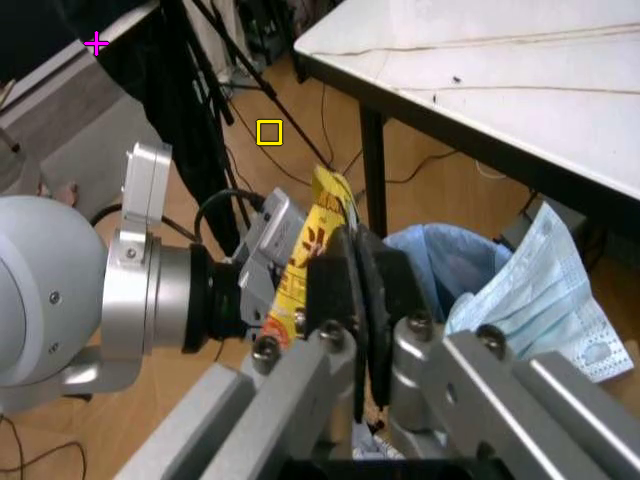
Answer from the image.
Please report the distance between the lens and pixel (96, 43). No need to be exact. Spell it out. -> eight hundred forty-seven millimetres
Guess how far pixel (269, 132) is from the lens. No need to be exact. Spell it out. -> two thousand one hundred fifty-five millimetres
